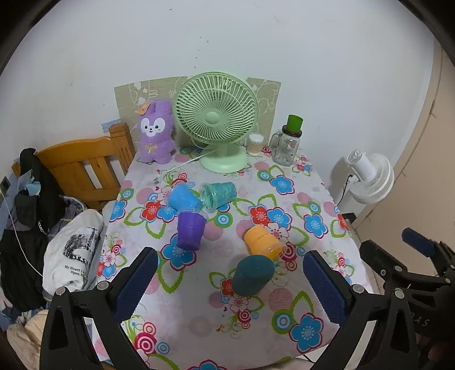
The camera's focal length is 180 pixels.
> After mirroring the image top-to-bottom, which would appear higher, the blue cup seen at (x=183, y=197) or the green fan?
the blue cup
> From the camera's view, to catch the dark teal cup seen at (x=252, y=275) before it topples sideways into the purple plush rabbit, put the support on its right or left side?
left
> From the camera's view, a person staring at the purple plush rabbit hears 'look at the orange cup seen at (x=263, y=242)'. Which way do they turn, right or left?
right
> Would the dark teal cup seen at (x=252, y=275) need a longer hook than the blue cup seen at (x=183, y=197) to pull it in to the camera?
no
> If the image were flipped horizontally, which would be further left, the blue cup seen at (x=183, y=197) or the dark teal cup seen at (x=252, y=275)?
the dark teal cup
